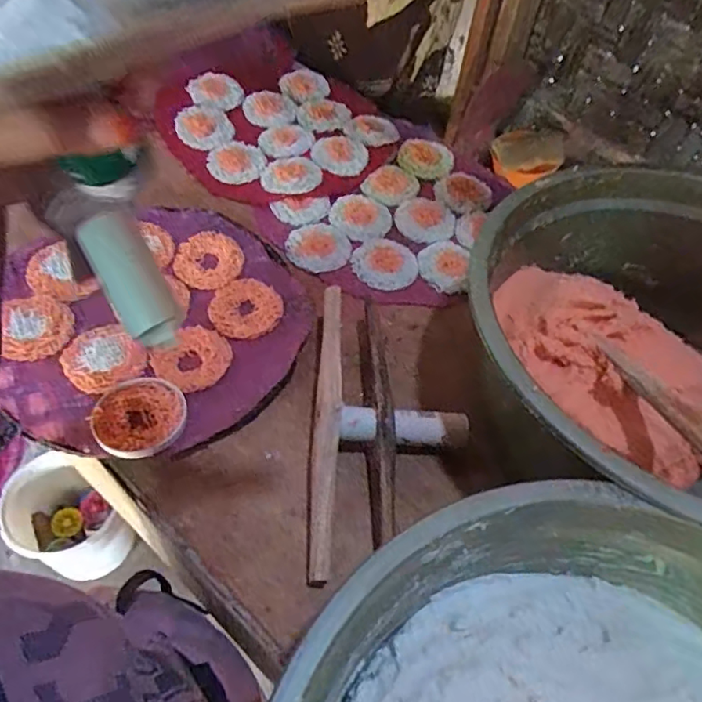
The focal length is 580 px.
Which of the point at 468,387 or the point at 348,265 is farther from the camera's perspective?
the point at 348,265

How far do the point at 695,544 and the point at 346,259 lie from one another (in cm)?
47.4

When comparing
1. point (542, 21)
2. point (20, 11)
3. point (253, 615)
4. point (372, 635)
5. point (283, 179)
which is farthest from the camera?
point (542, 21)

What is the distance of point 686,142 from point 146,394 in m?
0.806

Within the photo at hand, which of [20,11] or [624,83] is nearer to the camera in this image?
[20,11]

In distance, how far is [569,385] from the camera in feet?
1.760

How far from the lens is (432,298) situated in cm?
69.9

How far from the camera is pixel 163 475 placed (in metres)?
0.533

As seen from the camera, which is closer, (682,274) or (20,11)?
(20,11)

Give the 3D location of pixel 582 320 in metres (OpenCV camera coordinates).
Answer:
(0.230, -0.031, 0.575)

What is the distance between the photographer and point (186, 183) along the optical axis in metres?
0.759

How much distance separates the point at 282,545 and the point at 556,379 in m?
0.294

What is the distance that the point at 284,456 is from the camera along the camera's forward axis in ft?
1.827

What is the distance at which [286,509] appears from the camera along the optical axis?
0.532 metres

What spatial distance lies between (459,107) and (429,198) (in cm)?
24.0

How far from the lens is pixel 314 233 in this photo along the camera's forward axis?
0.733 meters

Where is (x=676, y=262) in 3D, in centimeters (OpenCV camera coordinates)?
(38.5, -10.4, 68.5)

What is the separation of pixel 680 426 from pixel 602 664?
18.3 cm

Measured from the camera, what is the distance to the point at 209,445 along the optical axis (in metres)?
0.551

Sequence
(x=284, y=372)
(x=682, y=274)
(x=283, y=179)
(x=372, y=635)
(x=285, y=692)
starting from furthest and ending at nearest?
1. (x=283, y=179)
2. (x=682, y=274)
3. (x=284, y=372)
4. (x=372, y=635)
5. (x=285, y=692)

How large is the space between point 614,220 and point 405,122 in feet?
1.262

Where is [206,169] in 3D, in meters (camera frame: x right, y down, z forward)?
(-0.196, -0.245, 0.781)

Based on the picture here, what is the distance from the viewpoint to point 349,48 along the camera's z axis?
0.954 metres
